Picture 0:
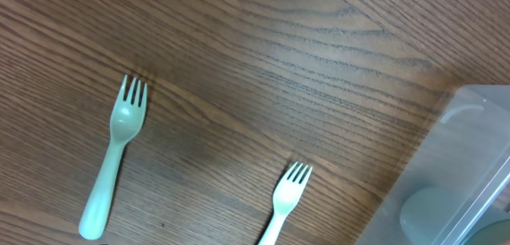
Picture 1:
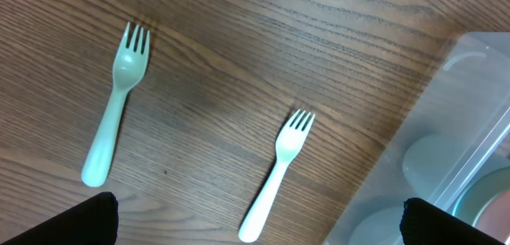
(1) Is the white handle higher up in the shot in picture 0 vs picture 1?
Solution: no
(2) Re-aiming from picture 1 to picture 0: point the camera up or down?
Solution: up
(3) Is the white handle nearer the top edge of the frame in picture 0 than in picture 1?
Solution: no
